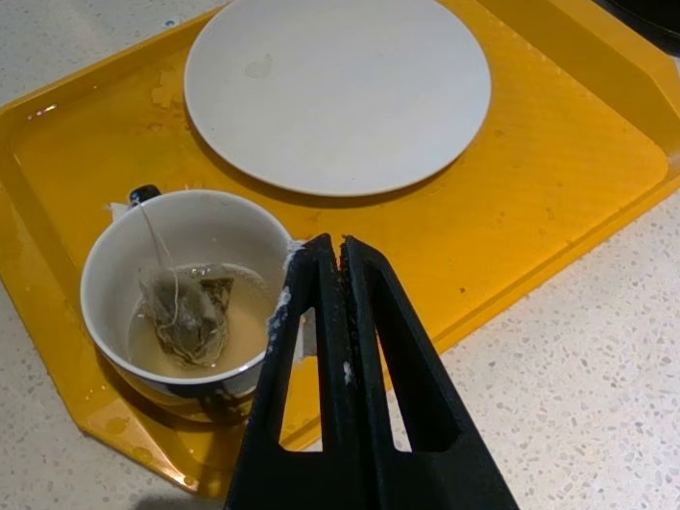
Input: Does point (558, 461) lie beyond 51 cm of the camera?
Output: No
Input: Pick the nearer of point (571, 487) and point (317, 187). Answer in a sentence.
Output: That would be point (571, 487).
Input: Checking: how far is point (36, 308) from my camera right now? Round it. Answer in a sentence.
Output: It's about 31 cm away.
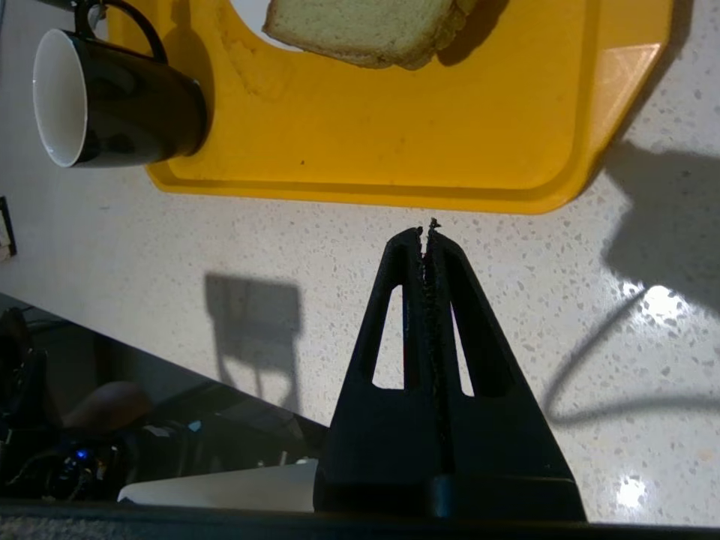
Input: Does point (127, 249) lie beyond 75 cm of the camera?
Output: No
Input: Pick the nearer of point (163, 445) and point (691, 497). Answer in a sentence.
Output: That would be point (691, 497).
Input: Checking: how far is point (346, 222) from my camera right now? Round it. Answer in a sentence.
Output: It's about 32 cm away.
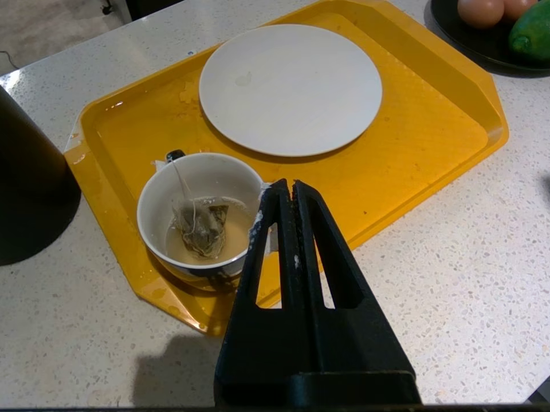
Input: Does point (458, 105) lie beyond 20 cm of the camera?
Output: Yes
Input: Pick the nearer of point (455, 291) and point (18, 386). Answer in a sentence.
Output: That would be point (18, 386).
Input: Checking: how far is point (437, 57) from my camera right now? Round it. Answer in a sentence.
Output: It's about 44 cm away.
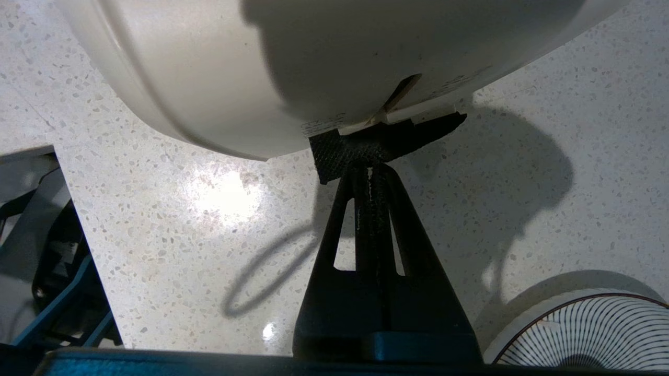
Input: Does point (281, 306) lie beyond 40 cm of the camera?
Output: No
Input: Pick the nearer of point (353, 42) and point (632, 234). Answer in a sentence.
Output: That would be point (353, 42).
Input: Checking: how far is point (637, 165) from my camera right now? Round it. Answer in a sentence.
Output: It's about 24 cm away.
